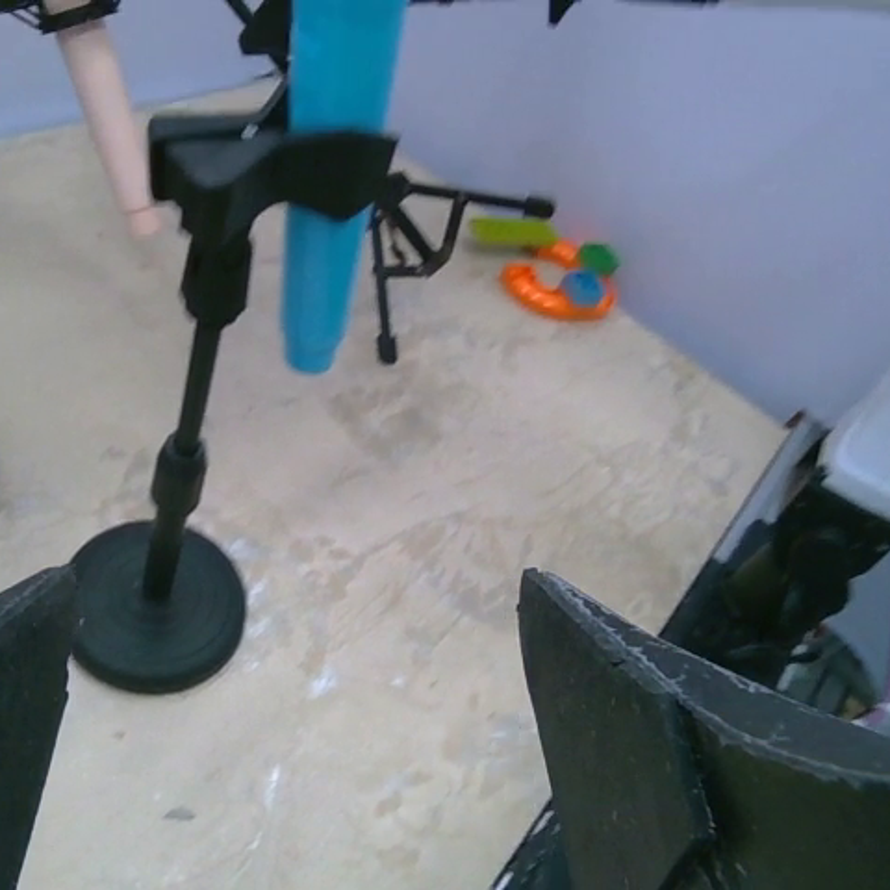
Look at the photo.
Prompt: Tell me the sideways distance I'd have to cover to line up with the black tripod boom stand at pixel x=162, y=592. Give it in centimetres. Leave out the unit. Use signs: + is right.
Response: -9.2

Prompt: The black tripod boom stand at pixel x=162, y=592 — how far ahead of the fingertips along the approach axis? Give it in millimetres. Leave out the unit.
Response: 160

